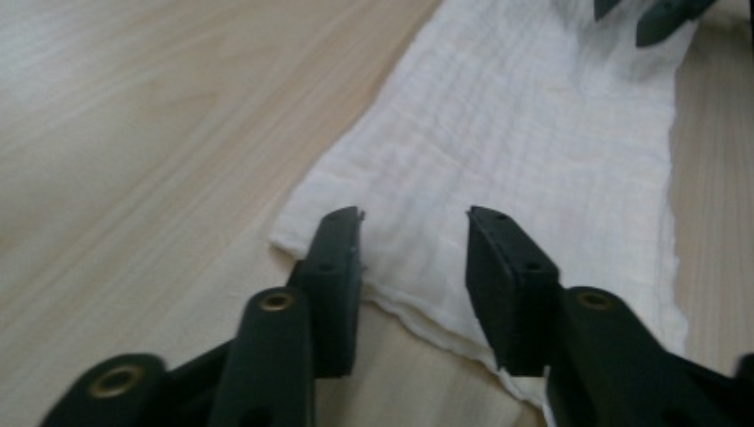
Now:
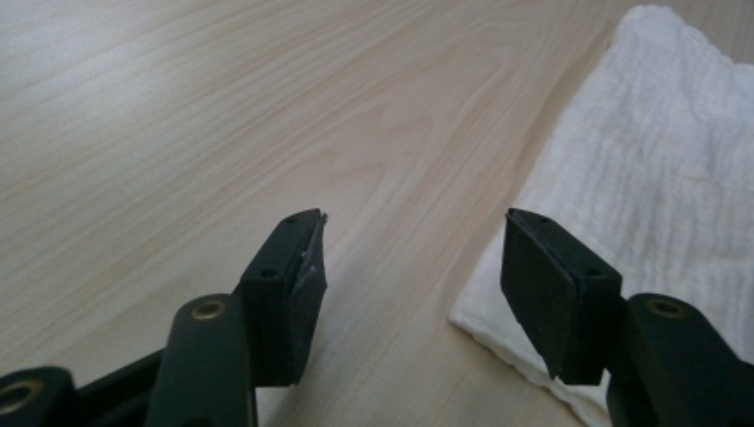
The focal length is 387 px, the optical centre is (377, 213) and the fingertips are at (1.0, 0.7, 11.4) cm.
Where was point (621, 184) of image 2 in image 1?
[473, 94]
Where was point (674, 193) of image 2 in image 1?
[536, 103]
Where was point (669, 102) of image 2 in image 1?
[540, 19]
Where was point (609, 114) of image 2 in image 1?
[464, 27]
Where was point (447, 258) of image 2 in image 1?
[275, 182]
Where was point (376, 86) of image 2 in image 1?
[218, 16]
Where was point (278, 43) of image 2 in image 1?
out of view
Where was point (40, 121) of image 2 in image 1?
out of view
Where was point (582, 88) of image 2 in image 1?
[443, 3]
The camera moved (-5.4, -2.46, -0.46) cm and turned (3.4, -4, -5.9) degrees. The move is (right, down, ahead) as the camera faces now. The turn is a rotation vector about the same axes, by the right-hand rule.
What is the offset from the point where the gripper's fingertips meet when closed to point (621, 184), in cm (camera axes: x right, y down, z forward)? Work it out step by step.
Same point in image 1: (473, 94)
Lens distortion: small
Corrected for the turn = (473, 94) rotated by (-3.4, 4, 5.9) degrees = (511, 128)
Disparity in x = 511 - 621 = -110 px
Pixels from centre = 511 - 377 = 134 px
Depth = (focal length · move right - pixels from centre · move ahead) / disparity = (387 · (-5.4) - 134 · (-0.46)) / (-110) = (-2089.8 - (-61.64)) / (-110) = -2028.16 / (-110) = 18.4 cm
Right of the camera = (x - centre x) · depth / focal length = (621 - 377) · 18.4 / 387 = 11.6 cm
Down from the camera = (y - centre y) · depth / focal length = (184 - 213) · 18.4 / 387 = -1.4 cm
Offset = (right, down, depth) - fingertips = (11.6, -1.4, 18.4) - (1.0, 0.7, 11.4) = (10.6, -2.1, 7.0) cm
Between the fingers? no
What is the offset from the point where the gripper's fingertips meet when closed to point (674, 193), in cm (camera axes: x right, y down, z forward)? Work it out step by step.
Same point in image 1: (536, 103)
Lens distortion: small
Corrected for the turn = (536, 103) rotated by (-3.4, 4, 5.9) degrees = (576, 143)
Disparity in x = 576 - 674 = -98 px
Pixels from centre = 576 - 377 = 199 px
Depth = (focal length · move right - pixels from centre · move ahead) / disparity = (387 · (-5.4) - 199 · (-0.46)) / (-98) = (-2089.8 - (-91.54)) / (-98) = -1998.26 / (-98) = 20.4 cm
Right of the camera ≈ 15.9 cm
Down from the camera ≈ -1.1 cm
Offset = (right, down, depth) - fingertips = (15.9, -1.1, 20.4) - (1.0, 0.7, 11.4) = (14.9, -1.8, 9.0) cm
Between the fingers? no
